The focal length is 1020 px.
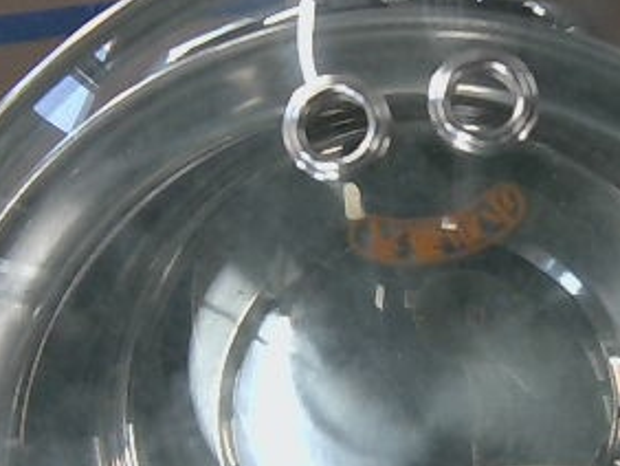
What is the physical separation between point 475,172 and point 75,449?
0.388ft

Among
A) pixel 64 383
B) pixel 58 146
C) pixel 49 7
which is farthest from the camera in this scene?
pixel 49 7

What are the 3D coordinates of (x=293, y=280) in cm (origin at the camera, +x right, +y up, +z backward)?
(-0.4, -1.2, -26.9)

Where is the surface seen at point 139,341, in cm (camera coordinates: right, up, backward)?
(-4.2, -2.7, -26.3)

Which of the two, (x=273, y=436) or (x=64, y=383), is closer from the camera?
(x=64, y=383)

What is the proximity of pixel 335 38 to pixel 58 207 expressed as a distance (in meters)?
0.07

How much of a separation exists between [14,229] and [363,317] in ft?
0.32

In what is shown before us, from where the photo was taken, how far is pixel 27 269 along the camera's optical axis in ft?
0.73

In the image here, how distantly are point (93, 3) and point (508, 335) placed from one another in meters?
0.19

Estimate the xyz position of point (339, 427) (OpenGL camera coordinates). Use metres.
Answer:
(0.008, -0.054, -0.280)

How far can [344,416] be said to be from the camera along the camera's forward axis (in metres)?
0.28

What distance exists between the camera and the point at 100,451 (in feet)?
0.86

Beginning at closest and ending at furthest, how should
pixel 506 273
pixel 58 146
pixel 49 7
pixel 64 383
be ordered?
pixel 58 146
pixel 64 383
pixel 506 273
pixel 49 7

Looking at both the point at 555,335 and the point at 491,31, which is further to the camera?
the point at 555,335

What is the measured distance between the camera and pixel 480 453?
0.28 m

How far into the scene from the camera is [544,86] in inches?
8.99

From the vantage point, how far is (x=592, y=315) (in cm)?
27.0

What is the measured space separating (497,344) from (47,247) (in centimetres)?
12.0

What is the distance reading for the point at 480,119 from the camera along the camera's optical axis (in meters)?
0.24

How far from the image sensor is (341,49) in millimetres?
219

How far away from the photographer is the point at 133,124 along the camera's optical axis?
0.22 meters

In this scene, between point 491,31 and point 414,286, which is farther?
point 414,286

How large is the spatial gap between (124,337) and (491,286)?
0.10 meters
